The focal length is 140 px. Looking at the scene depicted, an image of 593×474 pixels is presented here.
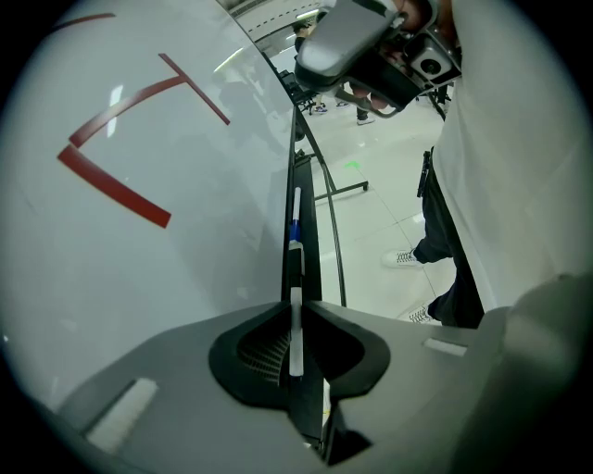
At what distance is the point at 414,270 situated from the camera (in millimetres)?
734

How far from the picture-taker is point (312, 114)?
263.7 centimetres

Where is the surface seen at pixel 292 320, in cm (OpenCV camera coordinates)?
(-0.4, 7.1, 10.3)

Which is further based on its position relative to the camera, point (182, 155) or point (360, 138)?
point (360, 138)

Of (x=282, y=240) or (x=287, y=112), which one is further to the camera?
(x=287, y=112)

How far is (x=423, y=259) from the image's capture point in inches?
22.37

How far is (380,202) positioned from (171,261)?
4.331ft

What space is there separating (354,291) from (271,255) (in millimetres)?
891

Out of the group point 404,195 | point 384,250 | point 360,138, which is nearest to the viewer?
point 384,250

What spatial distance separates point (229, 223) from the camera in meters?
0.11

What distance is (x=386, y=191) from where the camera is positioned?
1.11 meters

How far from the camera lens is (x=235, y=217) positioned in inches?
4.84

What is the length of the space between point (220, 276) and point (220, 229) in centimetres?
3.7

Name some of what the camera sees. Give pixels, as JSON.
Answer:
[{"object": "blue band", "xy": [296, 232]}, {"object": "slim white whiteboard marker", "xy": [294, 339]}]

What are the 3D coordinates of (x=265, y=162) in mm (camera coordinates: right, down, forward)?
(-49, -109, 195)

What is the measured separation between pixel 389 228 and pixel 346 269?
0.46 metres

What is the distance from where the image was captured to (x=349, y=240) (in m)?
1.05

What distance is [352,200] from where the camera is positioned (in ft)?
3.97
